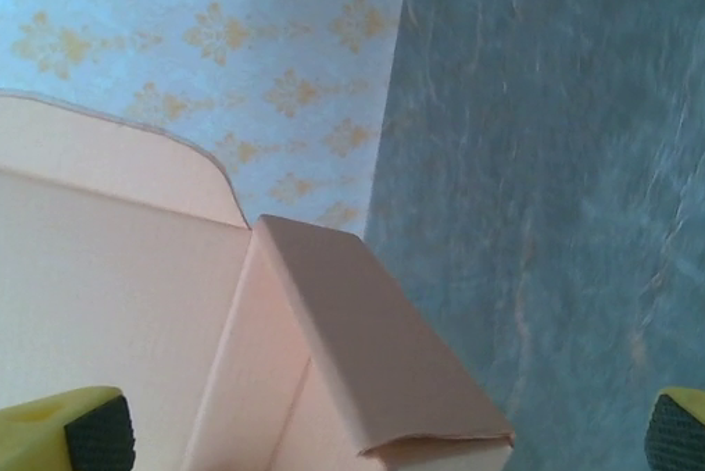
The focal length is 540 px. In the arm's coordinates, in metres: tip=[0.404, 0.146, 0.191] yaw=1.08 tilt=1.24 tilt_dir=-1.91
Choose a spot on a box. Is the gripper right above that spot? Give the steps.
Box: pixel (306, 416)
Where the gripper would land: right of the picture
Gap right in the picture ≈ -0.082 m
Gap up in the picture ≈ -0.110 m
Picture right, in the arm's axes = (cos(yaw), sin(yaw)) = (cos(1.08), sin(1.08)) = (0.471, 0.882)
Picture up, in the arm's axes = (-sin(yaw), cos(yaw)) = (-0.882, 0.471)
Move = gap right × picture right + gap up × picture up = -0.082 × (0.471, 0.882) + (-0.110) × (-0.882, 0.471) = (0.058, -0.124) m
Goal = tip + move = (0.404, 0.146) + (0.058, -0.124) = (0.462, 0.022) m
Length of the move = √(0.058² + (-0.124)²) = 0.137 m
Lined up (within 0.02 m)? 0.137 ≥ 0.02, so no
